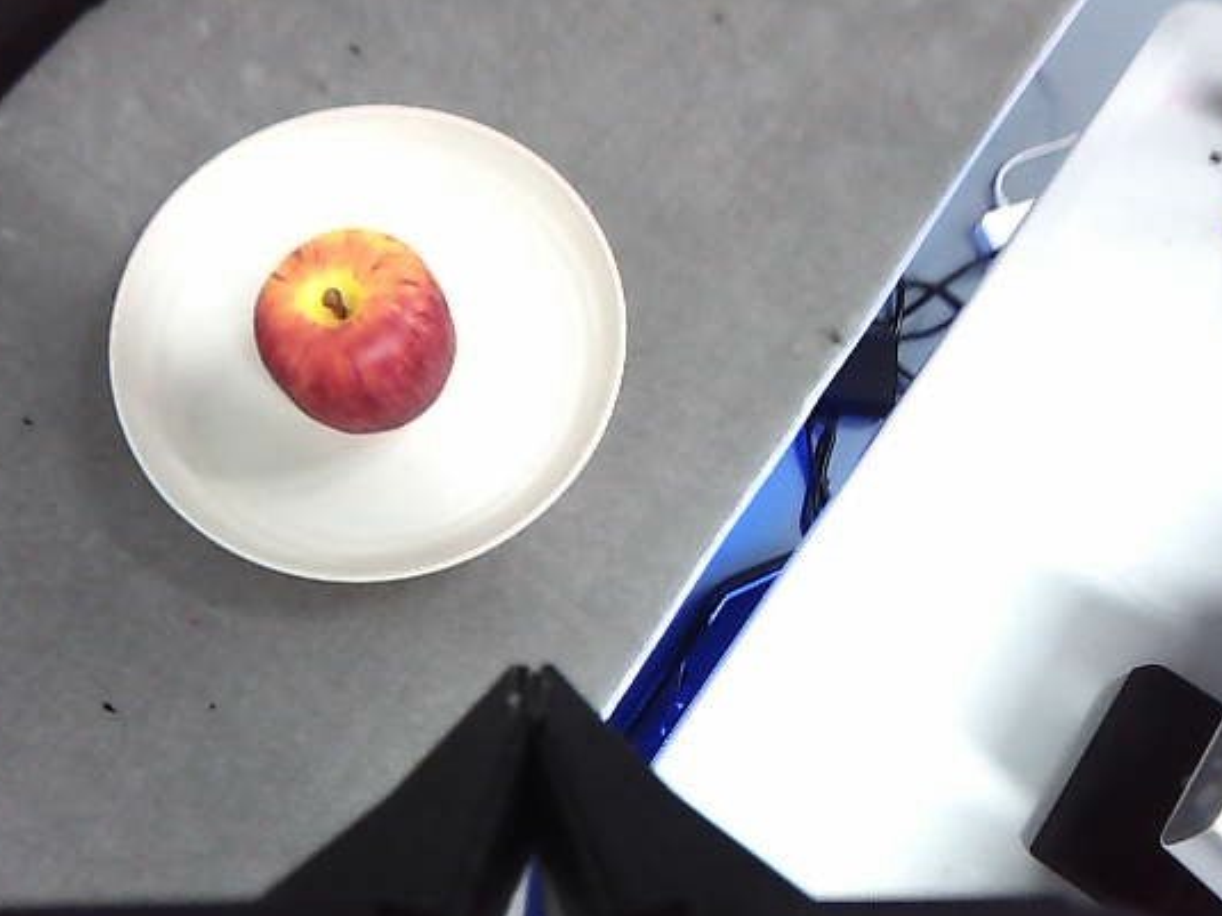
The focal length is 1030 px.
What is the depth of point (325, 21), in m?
0.467
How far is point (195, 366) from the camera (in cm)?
40.9
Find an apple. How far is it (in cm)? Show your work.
Position in the image: (355, 323)
Edges: (285, 258), (430, 403)
Size in pixels = sqrt((430 - 285)^2 + (403 - 258)^2) = 205 px
Real size: about 7.3 cm
Depth = focal length * real size / size in pixels = 1030 * 7.3 / 205 = 36.7 cm
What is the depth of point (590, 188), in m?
0.445
